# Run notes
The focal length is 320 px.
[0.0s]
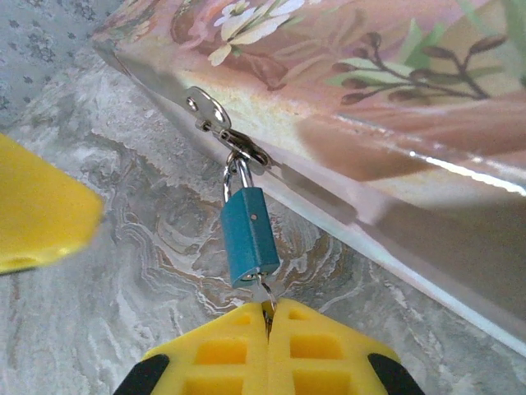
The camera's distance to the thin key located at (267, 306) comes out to 9 cm.
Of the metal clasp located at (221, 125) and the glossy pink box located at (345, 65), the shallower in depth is the glossy pink box.
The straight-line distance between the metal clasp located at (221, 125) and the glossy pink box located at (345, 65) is 4 cm.
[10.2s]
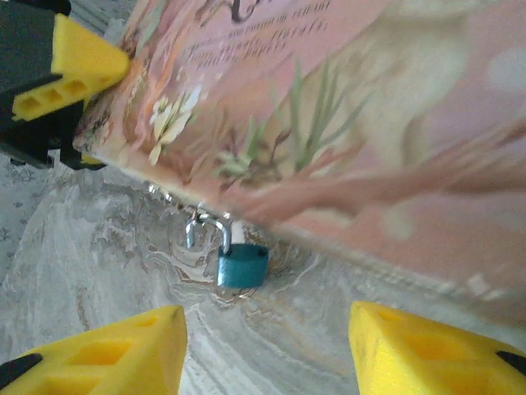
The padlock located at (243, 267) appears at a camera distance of 15 cm.
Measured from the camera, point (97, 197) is 38 cm away.
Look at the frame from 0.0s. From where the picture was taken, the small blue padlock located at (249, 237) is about 9 cm away.
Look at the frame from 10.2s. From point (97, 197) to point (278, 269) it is 29 cm.
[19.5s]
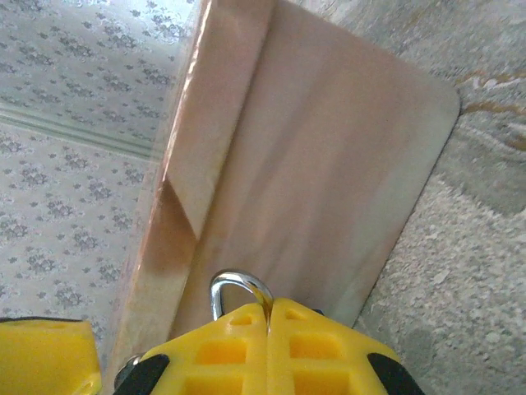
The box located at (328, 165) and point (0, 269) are 74 cm apart.
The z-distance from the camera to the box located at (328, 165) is 10 cm.
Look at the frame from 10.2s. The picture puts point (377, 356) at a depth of 7 cm.
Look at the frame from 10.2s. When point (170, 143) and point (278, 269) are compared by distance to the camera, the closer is point (170, 143).
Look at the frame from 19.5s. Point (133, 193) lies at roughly 76 cm from the camera.
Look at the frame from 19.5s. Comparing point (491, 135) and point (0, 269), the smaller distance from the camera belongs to point (491, 135).
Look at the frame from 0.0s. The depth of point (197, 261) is 17 cm.
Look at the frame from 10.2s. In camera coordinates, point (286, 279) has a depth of 17 cm.
